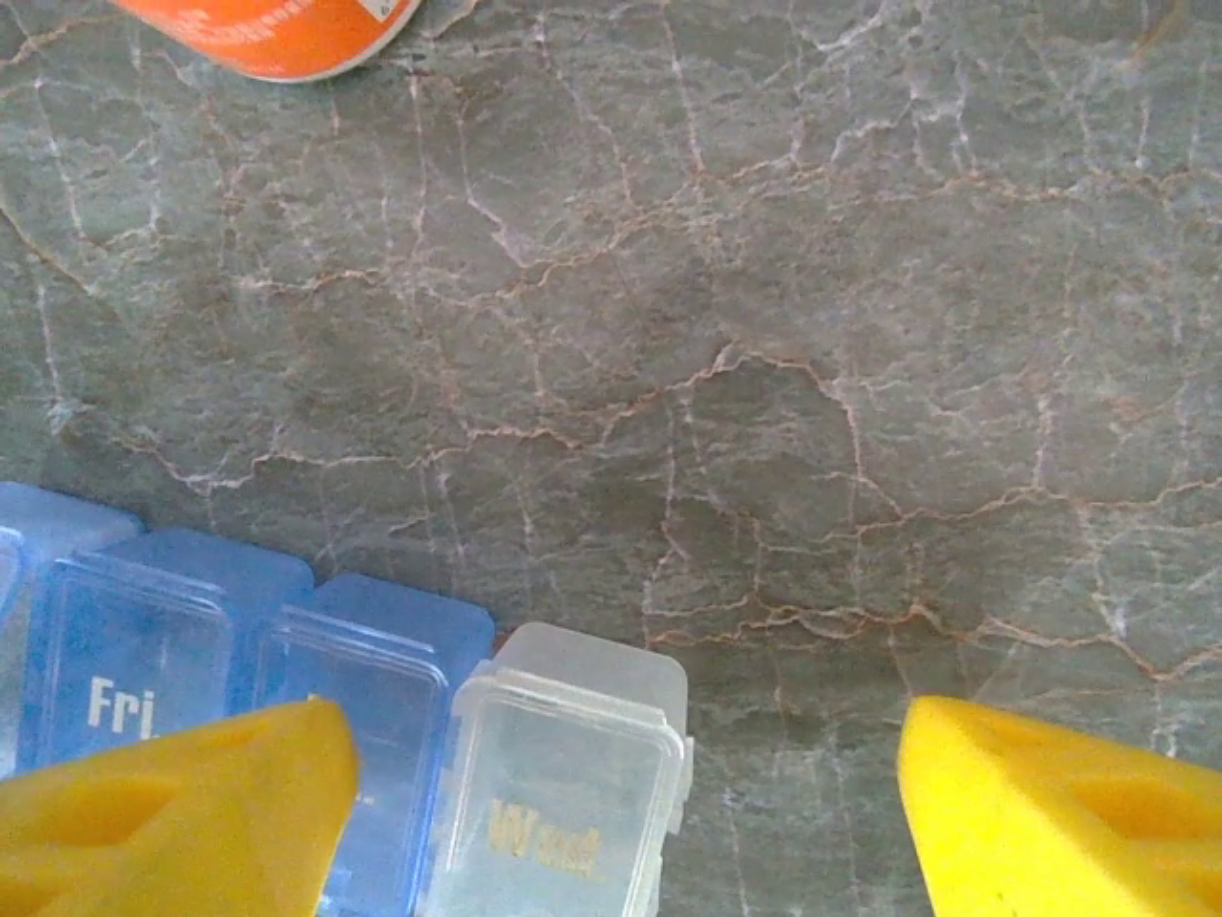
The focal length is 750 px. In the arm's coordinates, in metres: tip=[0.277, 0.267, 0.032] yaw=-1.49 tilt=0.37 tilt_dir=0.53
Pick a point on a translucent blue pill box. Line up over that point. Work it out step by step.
Translucent blue pill box: at (142, 621)
Where the gripper would land: (621, 733)
Gap right in the picture ≈ -0.062 m
Gap up in the picture ≈ 0.012 m
Picture right, in the arm's axes = (cos(yaw), sin(yaw)) = (cos(-1.49), sin(-1.49)) = (0.081, -0.997)
Picture up, in the arm's axes = (-sin(yaw), cos(yaw)) = (0.997, 0.081)
Move = gap right × picture right + gap up × picture up = -0.062 × (0.081, -0.997) + 0.012 × (0.997, 0.081) = (0.007, 0.063) m
Goal = tip + move = (0.277, 0.267) + (0.007, 0.063) = (0.284, 0.330) m
Distance to move = √(0.007² + 0.063²) = 0.063 m
Lined up to begin with (within 0.02 m)? 0.063 ≥ 0.02, so no
